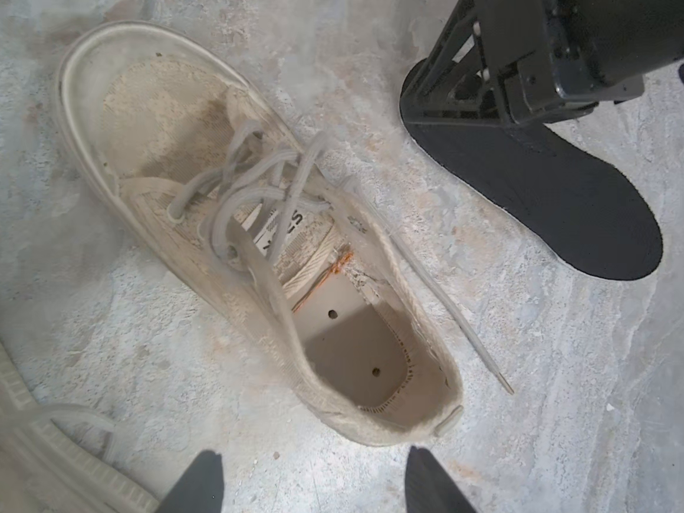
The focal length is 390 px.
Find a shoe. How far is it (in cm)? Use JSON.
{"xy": [190, 157], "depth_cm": 19.9}
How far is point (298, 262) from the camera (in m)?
0.196
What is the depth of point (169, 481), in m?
0.209
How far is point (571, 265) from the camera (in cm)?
28.5
